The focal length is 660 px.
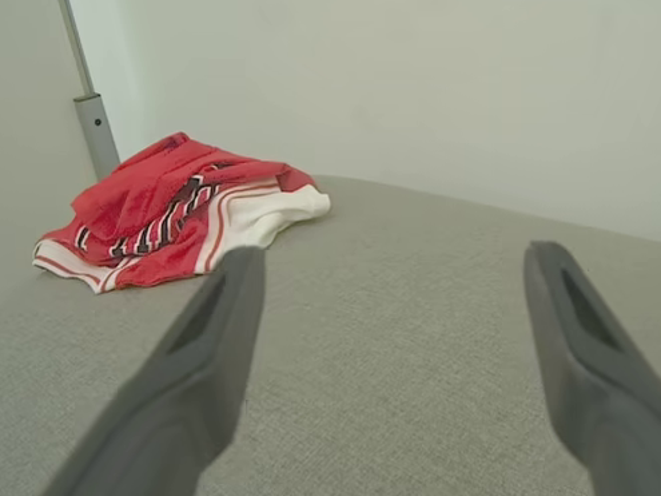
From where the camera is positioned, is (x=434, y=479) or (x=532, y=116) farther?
(x=532, y=116)

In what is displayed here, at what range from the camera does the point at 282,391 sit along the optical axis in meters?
0.346

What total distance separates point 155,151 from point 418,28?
32.4cm

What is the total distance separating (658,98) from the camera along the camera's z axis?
0.546 metres

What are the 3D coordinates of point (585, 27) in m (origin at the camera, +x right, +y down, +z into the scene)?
(0.237, -0.206, 0.575)

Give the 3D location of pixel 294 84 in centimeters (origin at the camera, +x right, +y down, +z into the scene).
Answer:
(-4.6, -22.5, 90.3)

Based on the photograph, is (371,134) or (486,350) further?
(371,134)

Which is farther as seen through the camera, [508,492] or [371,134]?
[371,134]

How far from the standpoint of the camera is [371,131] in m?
0.827

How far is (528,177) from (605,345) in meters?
0.625

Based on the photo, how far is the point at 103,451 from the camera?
75 millimetres

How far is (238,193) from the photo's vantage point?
556 millimetres

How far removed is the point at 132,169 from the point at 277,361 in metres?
0.269

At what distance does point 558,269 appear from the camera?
0.097 m

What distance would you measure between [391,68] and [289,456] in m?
0.564

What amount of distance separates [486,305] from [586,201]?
0.318 metres

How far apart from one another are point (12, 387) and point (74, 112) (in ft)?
2.803

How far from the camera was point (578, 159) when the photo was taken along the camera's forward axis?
24.64 inches

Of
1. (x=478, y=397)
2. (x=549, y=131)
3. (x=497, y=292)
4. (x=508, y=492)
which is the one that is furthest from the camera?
(x=549, y=131)

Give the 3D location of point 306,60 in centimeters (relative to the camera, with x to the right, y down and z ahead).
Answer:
(-2.9, -24.9, 86.9)

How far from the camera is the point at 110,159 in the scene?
1.220 metres

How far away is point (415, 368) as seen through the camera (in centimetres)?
33.7

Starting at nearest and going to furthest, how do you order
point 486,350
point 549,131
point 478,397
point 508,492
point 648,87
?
point 508,492 < point 478,397 < point 486,350 < point 648,87 < point 549,131
